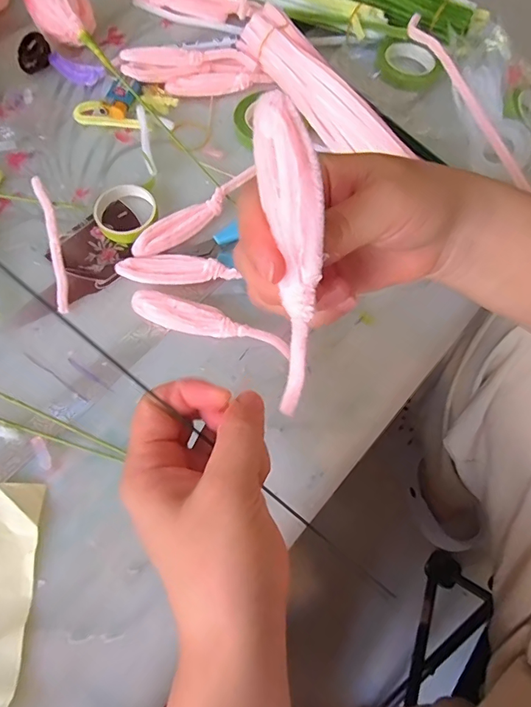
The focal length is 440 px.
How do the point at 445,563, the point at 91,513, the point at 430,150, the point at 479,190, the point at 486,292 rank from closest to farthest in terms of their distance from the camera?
the point at 479,190 < the point at 486,292 < the point at 91,513 < the point at 430,150 < the point at 445,563

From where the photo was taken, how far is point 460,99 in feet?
1.279

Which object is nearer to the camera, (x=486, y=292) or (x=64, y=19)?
(x=486, y=292)

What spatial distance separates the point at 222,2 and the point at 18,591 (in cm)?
54.9

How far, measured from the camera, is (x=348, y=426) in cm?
31.0

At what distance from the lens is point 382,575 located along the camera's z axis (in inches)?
28.58

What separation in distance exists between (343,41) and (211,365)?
367 mm

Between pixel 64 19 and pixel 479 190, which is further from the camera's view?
pixel 64 19

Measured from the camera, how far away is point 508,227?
224mm

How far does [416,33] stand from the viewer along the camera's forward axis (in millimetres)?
398

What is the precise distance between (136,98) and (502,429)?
442 mm

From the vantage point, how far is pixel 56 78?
1.424 feet

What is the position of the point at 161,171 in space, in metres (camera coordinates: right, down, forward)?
(-0.091, -0.159, 0.385)

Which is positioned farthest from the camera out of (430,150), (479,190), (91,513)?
(430,150)

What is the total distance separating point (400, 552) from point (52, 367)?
654 millimetres

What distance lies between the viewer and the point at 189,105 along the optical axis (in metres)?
0.423

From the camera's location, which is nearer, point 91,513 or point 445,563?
point 91,513

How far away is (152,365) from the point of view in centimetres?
32.0

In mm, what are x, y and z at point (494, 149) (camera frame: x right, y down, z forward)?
(195, -174, 376)

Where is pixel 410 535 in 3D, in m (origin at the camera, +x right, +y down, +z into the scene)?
(0.244, 0.308, 0.744)

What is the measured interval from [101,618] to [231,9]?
1.802ft

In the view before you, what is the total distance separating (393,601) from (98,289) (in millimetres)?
658

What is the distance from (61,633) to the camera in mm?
255
